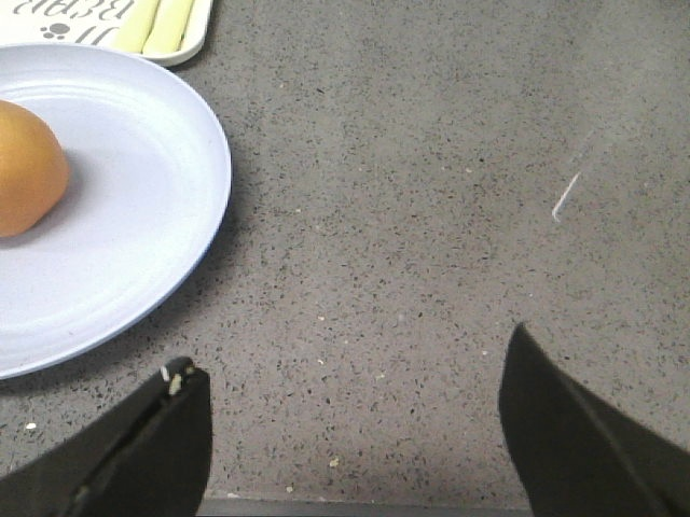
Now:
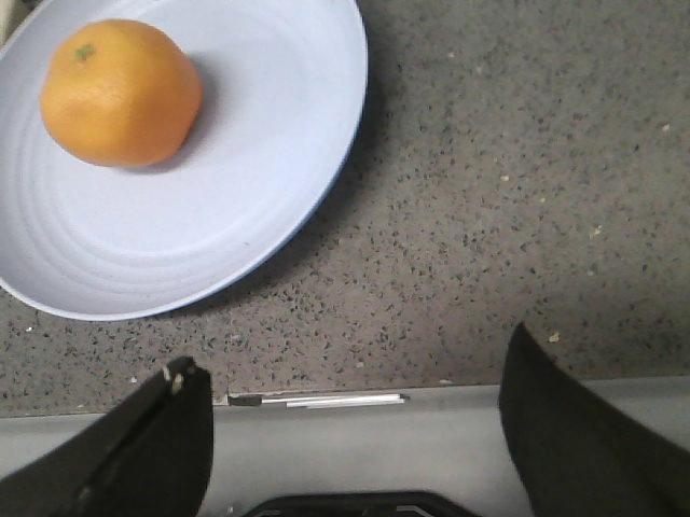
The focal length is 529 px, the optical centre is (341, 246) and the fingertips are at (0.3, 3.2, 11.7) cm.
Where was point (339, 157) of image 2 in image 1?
[183, 270]
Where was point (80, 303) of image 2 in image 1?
out of view
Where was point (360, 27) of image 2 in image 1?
[228, 170]
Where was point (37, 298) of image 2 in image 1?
out of view
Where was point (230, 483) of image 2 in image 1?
out of view
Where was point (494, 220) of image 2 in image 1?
[305, 352]
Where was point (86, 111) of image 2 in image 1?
out of view
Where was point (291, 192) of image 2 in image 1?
[130, 293]
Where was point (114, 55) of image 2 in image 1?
out of view
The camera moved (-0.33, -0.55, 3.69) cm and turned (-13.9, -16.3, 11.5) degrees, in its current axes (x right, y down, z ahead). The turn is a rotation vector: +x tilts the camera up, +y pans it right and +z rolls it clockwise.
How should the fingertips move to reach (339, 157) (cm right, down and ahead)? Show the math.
Same point in image 1: (183, 270)
Lens distortion: small
With the camera's turn undone = (183, 270) rotated by (13.9, 16.3, -11.5) degrees = (332, 157)
Parallax in x = 332 - 339 = -7 px, too small to triangulate
Depth by eye ≈ 22.8 cm
Right of the camera = (x - centre x) · depth / focal length = (339 - 341) · 22.8 / 529 = -0.1 cm
Down from the camera = (y - centre y) · depth / focal length = (157 - 246) · 22.8 / 529 = -3.8 cm
From the fingertips = (right, down, depth) - fingertips = (-0.1, -3.8, 22.8) - (0.3, 3.2, 11.7) = (-0.4, -7.0, 11.1) cm
Is that point where the fingertips would close? no
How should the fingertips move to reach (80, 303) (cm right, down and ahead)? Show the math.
Same point in image 1: out of view, so can't triangulate
Depth by eye ≈ 24.9 cm
Right of the camera = (x - centre x) · depth / focal length = (80 - 341) · 24.9 / 529 = -12.3 cm
Down from the camera = (y - centre y) · depth / focal length = (303 - 246) · 24.9 / 529 = 2.7 cm
From the fingertips = (right, down, depth) - fingertips = (-12.3, 2.7, 24.9) - (0.3, 3.2, 11.7) = (-12.6, -0.5, 13.2) cm
Is that point where the fingertips would close? no
